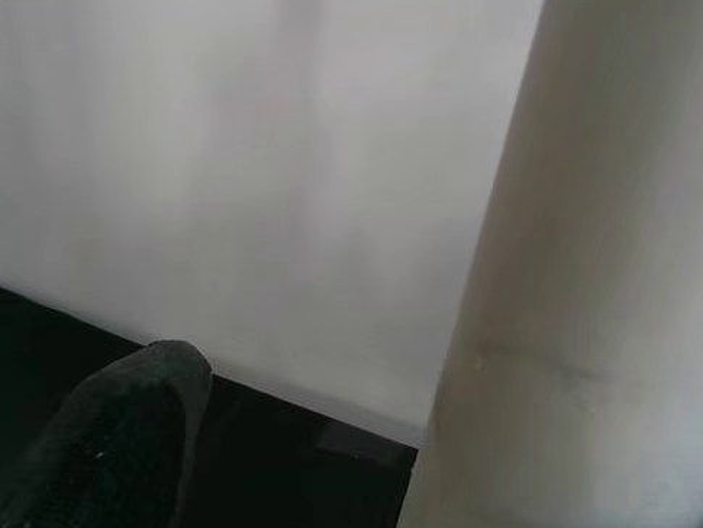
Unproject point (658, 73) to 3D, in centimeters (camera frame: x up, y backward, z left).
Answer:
(1.5, -4.8, -2.5)

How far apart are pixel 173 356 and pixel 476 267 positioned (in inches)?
1.93

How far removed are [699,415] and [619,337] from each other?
0.011 metres

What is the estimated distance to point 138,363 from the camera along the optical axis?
8.4cm

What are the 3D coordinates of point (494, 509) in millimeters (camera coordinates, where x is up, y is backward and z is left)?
(-27, -64, -16)

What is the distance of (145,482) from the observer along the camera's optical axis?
0.070m

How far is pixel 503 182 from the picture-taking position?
6.3 cm

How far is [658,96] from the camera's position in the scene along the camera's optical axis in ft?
0.161

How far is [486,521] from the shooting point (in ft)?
0.212

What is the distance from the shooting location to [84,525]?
59 millimetres

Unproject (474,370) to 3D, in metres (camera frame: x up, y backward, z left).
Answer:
(-0.012, -0.065, -0.014)

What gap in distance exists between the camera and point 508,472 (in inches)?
2.46

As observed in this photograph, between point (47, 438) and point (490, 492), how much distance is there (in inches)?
2.00

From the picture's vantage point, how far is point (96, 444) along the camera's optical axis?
6.7cm

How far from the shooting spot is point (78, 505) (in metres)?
0.060
